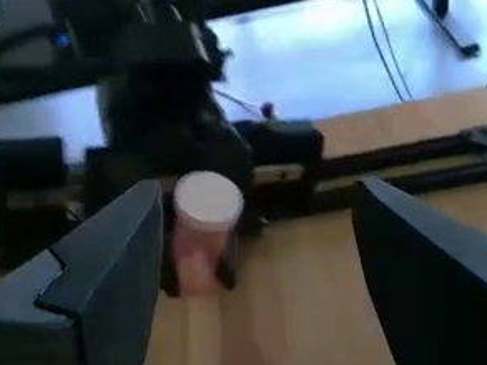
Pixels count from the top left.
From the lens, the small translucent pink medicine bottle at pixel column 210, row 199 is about 22 cm away.
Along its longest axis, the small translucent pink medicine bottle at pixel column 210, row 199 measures 6 cm.
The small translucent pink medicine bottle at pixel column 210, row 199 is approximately 2 cm in width.
